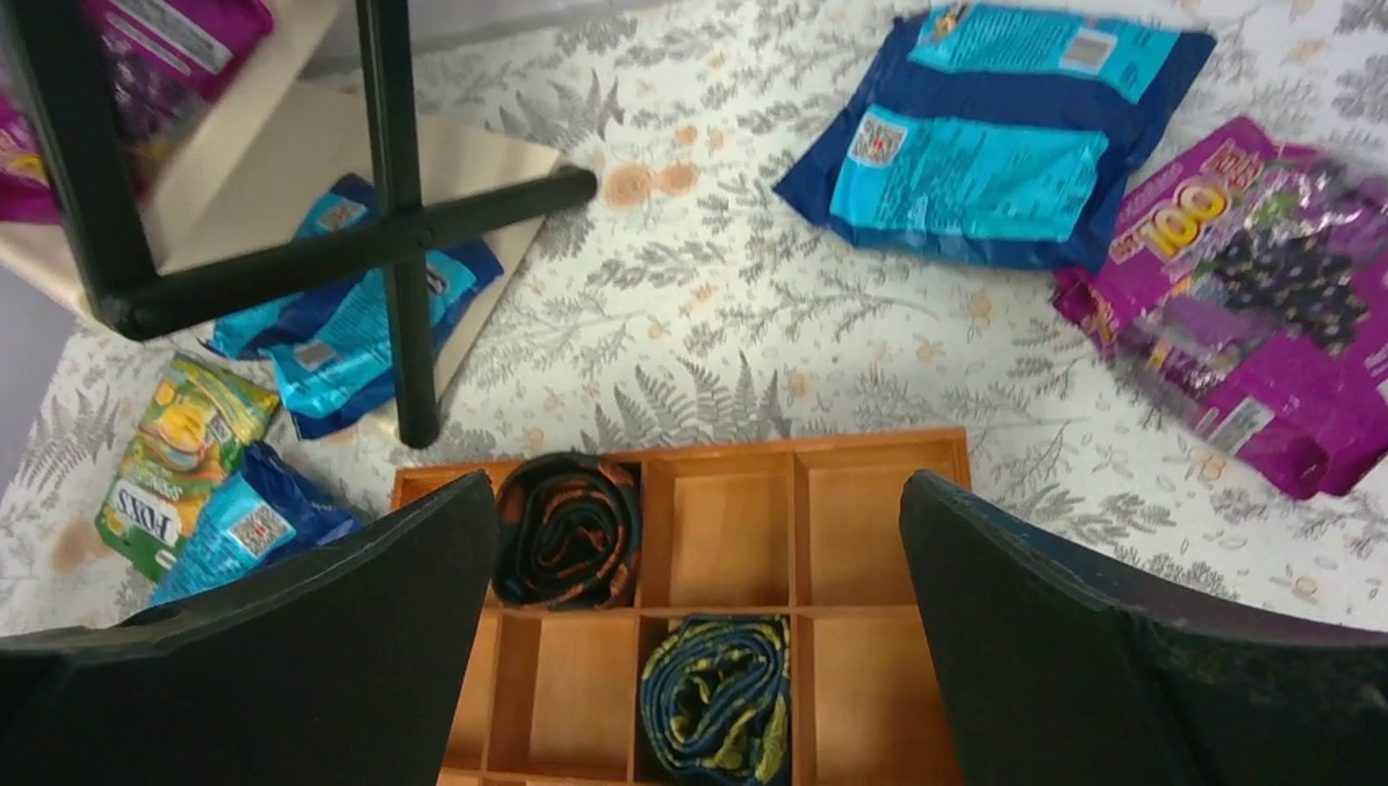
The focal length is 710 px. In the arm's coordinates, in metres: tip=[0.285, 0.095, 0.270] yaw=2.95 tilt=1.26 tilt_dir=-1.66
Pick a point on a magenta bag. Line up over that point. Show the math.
Magenta bag: at (1262, 295)
Where the gripper would land: (858, 600)
Gap right in the image ≈ 0.202 m
Gap up in the image ≈ 0.125 m
Image right, in the arm's axes = (cos(yaw), sin(yaw)) = (cos(2.95), sin(2.95)) = (-0.982, 0.190)
Image up, in the arm's axes = (-sin(yaw), cos(yaw)) = (-0.190, -0.982)
Move = gap right · image right + gap up · image up = 0.202 · (-0.982, 0.190) + 0.125 · (-0.190, -0.982) = (-0.222, -0.084) m
Goal = tip + move = (0.285, 0.095) + (-0.222, -0.084) = (0.063, 0.011) m
Distance to move = √((-0.222)² + (-0.084)²) = 0.237 m
Already lined up (within 0.02 m)? 0.237 ≥ 0.02, so no
